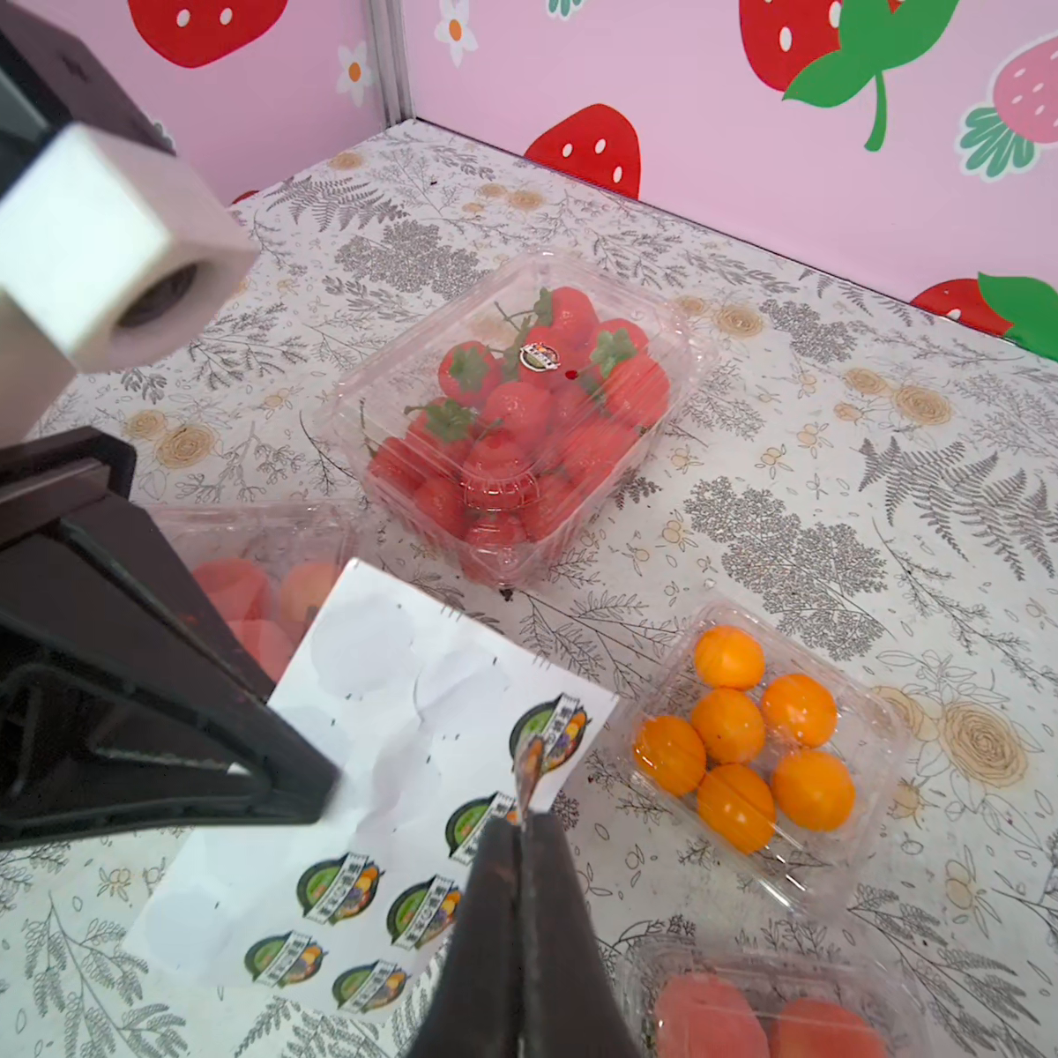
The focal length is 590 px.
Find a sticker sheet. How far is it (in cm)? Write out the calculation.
Pixel: (377, 724)
Endpoints: (270, 989), (487, 627)
Span in the image = √((487 - 270)² + (989 - 627)²) = 422 px
Actual span ≈ 10.0 cm
Distance from the camera = focal length · actual span / span in the image = 590 · 10.0 / 422 = 14.0 cm
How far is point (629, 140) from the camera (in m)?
0.621
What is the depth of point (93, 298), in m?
0.081
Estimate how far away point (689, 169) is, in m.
0.600
